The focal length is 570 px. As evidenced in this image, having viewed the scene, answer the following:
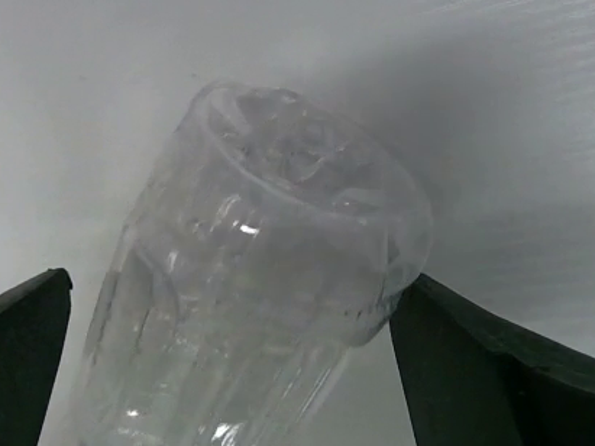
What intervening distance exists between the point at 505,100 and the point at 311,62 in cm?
4.7

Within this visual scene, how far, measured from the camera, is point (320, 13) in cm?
13.8

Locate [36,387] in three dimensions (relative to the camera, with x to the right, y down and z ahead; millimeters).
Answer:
(-58, 36, 123)

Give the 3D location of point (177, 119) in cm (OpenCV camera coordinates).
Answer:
(-3.4, -2.9, 15.9)

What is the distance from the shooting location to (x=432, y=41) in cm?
13.5

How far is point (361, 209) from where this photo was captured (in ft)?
0.46

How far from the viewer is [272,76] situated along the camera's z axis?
0.15 m

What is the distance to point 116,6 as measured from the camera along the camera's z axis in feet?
0.49

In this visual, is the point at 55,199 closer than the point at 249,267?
No

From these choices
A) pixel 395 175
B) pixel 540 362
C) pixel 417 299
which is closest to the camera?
pixel 540 362

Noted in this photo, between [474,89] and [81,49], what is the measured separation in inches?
4.16

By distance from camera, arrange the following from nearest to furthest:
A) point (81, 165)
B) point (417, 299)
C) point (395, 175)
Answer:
point (417, 299), point (395, 175), point (81, 165)

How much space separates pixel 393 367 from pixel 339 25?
0.331 ft

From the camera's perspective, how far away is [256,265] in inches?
5.43

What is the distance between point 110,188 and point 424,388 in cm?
10.8

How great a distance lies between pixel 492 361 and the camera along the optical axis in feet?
0.29

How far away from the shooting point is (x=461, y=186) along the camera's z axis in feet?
0.49

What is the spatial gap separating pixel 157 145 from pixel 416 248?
0.08m

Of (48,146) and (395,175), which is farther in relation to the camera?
(48,146)

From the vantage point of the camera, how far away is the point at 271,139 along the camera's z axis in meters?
0.14

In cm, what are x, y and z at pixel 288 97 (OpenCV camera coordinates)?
(-0.2, -3.3, 14.8)

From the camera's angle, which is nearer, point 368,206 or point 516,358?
point 516,358
